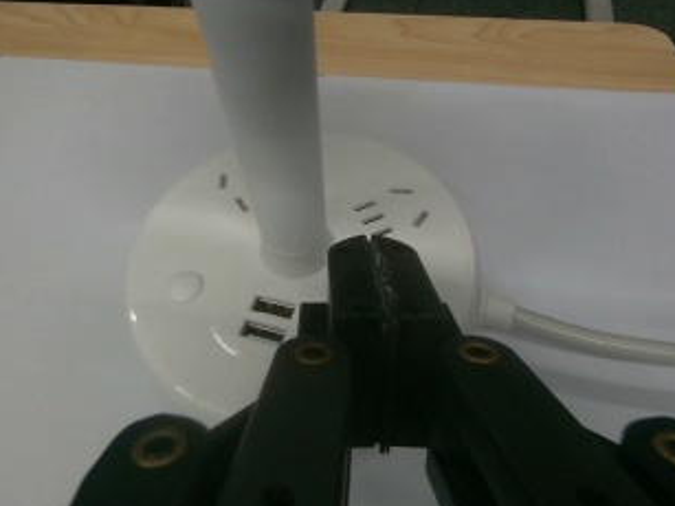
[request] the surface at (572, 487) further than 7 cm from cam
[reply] No.
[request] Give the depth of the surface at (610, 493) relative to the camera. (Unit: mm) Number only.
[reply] 49
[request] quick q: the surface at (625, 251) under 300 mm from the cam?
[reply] Yes.
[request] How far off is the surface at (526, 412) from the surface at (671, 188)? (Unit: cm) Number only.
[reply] 19.8
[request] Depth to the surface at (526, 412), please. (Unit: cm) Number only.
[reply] 6.1
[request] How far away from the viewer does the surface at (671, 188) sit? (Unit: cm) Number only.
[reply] 21.0
